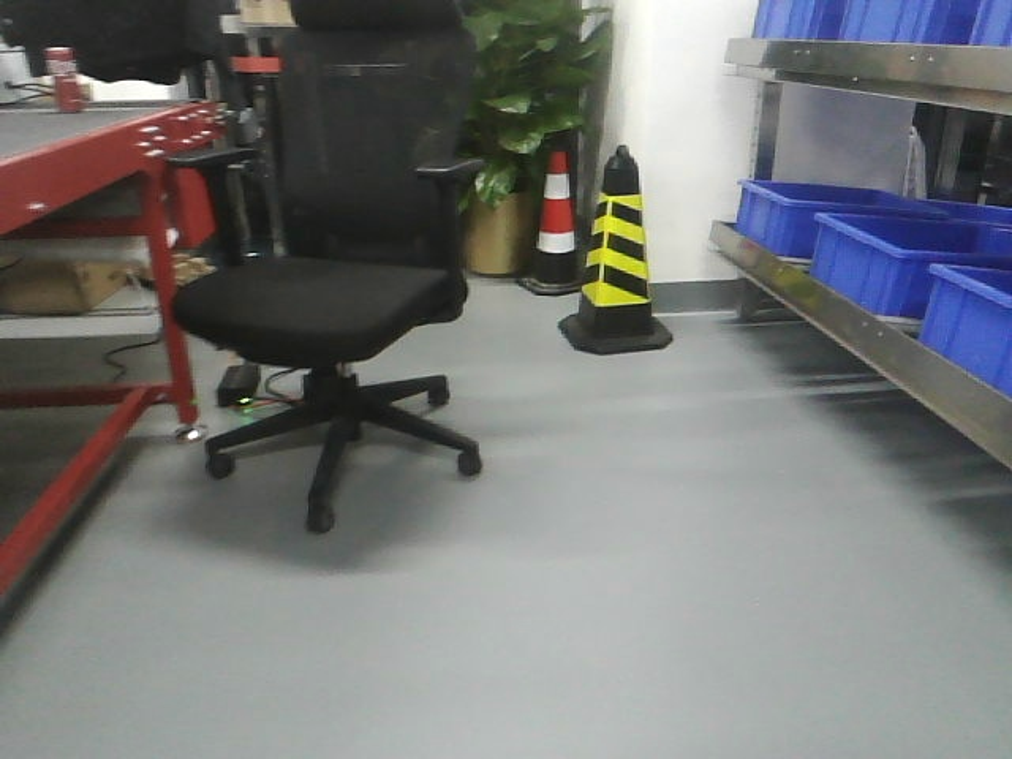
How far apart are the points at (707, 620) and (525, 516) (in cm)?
45.3
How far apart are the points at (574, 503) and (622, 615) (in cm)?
35.3
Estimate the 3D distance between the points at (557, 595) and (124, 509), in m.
1.007
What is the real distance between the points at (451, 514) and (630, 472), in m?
0.433
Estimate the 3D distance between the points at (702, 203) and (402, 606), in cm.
177.7
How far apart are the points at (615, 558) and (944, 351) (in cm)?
74.6
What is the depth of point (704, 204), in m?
2.614
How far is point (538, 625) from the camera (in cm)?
135.9
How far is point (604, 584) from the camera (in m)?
1.446
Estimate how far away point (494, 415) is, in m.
2.052
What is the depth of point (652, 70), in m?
2.522
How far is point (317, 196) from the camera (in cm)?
191.7
